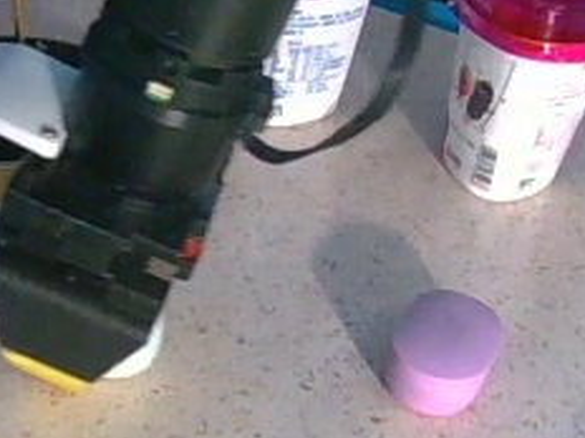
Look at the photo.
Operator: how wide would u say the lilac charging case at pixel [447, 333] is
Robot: 3.9 centimetres.
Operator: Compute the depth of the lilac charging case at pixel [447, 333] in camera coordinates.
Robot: 39.4 centimetres.
